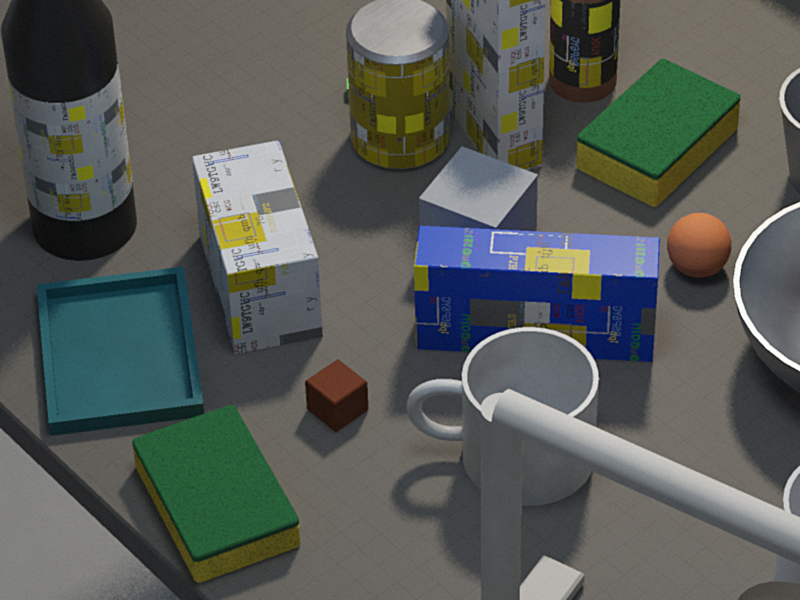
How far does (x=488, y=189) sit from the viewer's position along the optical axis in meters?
1.933

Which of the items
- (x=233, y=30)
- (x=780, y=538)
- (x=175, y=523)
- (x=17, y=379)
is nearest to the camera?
(x=780, y=538)

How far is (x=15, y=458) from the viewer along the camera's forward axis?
2981 mm

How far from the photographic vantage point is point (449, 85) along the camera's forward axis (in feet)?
6.776

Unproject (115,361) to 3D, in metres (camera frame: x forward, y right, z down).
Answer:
(1.904, -0.196, 0.042)

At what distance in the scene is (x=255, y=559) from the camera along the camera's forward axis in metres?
1.775

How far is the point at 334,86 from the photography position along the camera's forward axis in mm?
2106

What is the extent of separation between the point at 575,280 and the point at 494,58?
0.645 ft

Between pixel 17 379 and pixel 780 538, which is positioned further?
pixel 17 379

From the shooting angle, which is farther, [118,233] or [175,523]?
[118,233]

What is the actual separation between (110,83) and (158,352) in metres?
0.188

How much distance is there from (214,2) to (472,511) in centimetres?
56.2

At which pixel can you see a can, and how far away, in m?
(398,83), 1.974 m

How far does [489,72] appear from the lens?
197.2cm

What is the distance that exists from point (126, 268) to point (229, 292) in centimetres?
13.4

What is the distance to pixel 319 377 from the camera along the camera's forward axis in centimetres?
185.3

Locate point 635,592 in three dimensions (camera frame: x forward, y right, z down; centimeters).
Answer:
(175.6, 15.0, 18.6)

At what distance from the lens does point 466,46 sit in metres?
2.001
